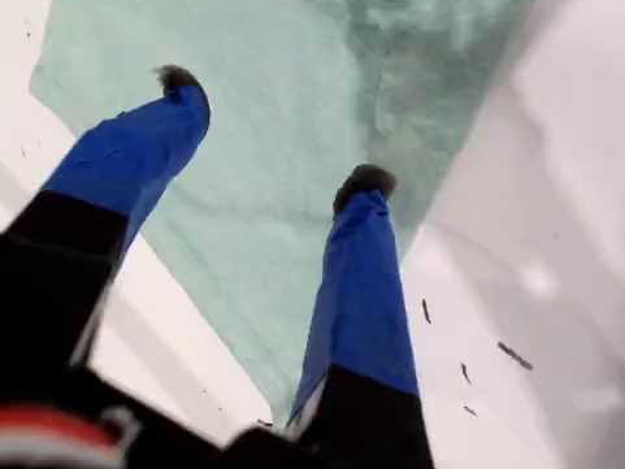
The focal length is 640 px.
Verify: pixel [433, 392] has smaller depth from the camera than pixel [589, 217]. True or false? False
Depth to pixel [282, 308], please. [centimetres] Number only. 32.5
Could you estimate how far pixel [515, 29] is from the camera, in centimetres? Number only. 21.4
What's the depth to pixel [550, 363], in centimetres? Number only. 25.6
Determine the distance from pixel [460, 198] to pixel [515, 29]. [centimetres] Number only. 6.9
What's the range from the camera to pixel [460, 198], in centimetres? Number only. 25.5
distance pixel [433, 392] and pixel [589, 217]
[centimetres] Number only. 11.0
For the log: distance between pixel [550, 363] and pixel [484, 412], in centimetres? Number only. 4.1
